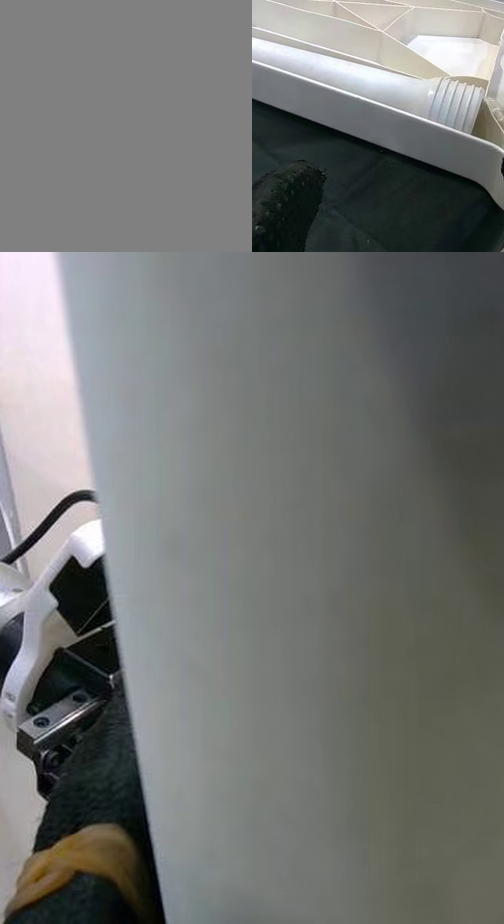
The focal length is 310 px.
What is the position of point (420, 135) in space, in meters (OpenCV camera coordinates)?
(0.028, 0.006, 0.199)

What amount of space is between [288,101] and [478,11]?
0.944 feet

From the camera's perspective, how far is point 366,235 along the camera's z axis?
0.16 meters

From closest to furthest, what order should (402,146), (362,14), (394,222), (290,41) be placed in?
(394,222), (402,146), (290,41), (362,14)

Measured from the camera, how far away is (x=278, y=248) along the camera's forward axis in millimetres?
67

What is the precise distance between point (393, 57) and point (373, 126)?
0.09m

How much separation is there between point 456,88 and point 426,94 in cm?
2.1

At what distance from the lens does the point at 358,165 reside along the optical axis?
8.11 inches

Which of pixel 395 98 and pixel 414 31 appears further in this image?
pixel 414 31

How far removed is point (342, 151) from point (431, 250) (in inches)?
3.58

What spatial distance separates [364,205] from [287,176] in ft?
0.35

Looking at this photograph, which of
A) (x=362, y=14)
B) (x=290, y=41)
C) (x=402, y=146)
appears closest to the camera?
(x=402, y=146)

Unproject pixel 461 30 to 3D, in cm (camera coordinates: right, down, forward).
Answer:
(11.3, -12.9, 41.3)

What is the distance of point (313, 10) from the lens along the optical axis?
35.1 centimetres

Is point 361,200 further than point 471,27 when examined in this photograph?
No

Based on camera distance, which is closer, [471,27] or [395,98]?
[395,98]

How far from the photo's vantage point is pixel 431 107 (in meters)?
0.20

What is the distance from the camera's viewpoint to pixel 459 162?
0.644 feet

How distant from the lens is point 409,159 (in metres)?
0.21

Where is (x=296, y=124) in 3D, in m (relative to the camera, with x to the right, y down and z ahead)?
(-0.062, -0.001, 0.235)

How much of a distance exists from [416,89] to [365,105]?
0.04 m

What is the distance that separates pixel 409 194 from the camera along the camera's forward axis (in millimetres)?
190

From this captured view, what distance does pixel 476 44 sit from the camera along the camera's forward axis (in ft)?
1.34
